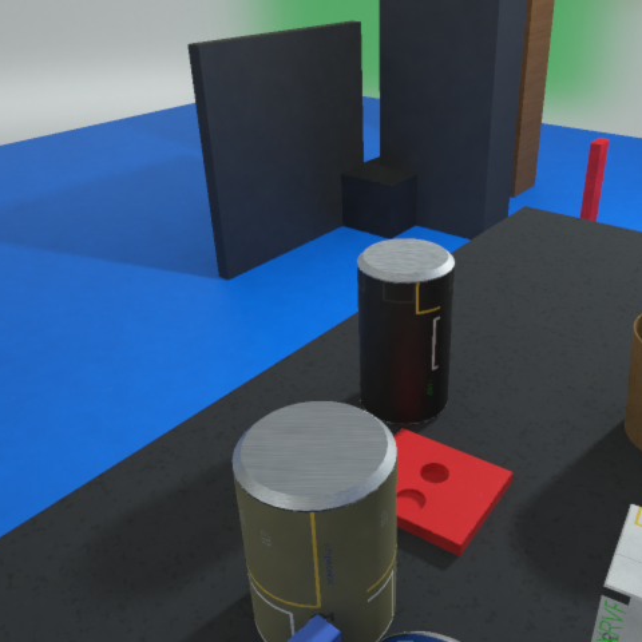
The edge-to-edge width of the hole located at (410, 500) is 2 centimetres.
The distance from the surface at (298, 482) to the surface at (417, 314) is 18 centimetres.
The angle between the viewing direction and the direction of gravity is 61 deg.
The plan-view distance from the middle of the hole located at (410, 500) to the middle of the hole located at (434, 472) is 3 centimetres.
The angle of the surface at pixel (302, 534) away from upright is 0 deg.
